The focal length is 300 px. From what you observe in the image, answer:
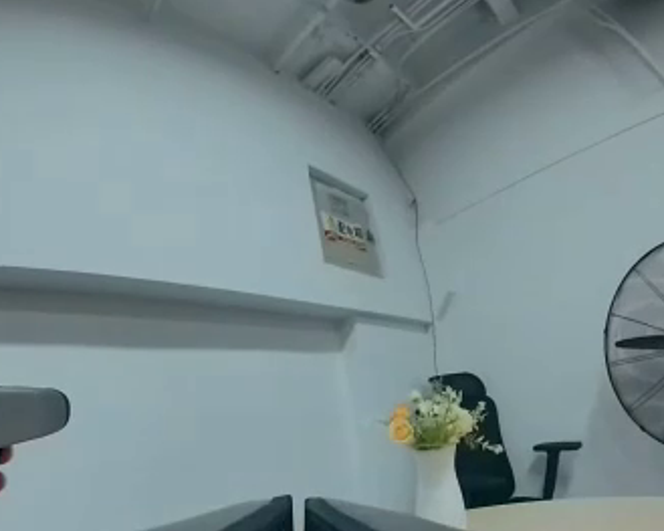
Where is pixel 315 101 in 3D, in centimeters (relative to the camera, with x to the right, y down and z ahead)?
(-9.0, -110.5, 202.8)

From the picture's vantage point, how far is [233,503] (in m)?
0.76

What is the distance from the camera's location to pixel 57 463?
496 mm

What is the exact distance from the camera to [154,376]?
0.80 meters

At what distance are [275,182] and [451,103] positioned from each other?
161.1 centimetres

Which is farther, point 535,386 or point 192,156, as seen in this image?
point 535,386

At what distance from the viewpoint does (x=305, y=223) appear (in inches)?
54.34

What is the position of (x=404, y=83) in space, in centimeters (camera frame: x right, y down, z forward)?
(53.6, -133.7, 217.3)

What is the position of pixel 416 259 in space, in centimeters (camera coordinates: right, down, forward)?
(55.5, -4.9, 201.6)

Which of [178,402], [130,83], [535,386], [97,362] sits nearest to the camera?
[97,362]

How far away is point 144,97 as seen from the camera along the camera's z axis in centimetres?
107.0

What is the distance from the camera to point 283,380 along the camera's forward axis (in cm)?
113.0

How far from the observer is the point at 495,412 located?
1490 mm

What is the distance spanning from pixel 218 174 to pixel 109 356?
0.78 m

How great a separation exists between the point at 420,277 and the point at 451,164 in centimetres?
83.0

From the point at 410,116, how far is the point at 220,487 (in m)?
2.68

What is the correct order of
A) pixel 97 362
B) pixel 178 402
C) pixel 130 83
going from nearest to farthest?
pixel 97 362 → pixel 178 402 → pixel 130 83

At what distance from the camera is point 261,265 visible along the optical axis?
109.8cm

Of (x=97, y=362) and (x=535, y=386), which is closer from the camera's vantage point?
(x=97, y=362)

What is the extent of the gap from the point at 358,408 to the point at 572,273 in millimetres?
1329

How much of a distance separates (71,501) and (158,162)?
43.62 inches

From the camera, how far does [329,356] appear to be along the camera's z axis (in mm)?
1359

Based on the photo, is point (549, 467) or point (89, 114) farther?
point (549, 467)
